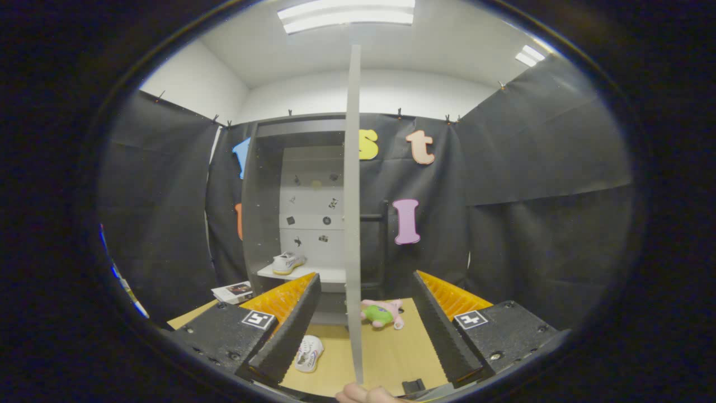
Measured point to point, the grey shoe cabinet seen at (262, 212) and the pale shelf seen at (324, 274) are 36.2 cm apart.
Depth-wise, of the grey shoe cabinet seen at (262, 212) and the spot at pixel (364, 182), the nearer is the grey shoe cabinet seen at (262, 212).
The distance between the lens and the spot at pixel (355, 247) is 17.3 cm.
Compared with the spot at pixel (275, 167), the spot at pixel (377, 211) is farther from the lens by 34.5 cm.
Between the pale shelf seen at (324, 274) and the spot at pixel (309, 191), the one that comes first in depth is the pale shelf seen at (324, 274).
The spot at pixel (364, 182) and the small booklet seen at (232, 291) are 105.8 cm apart.
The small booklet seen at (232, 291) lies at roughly 60.6 cm from the camera.
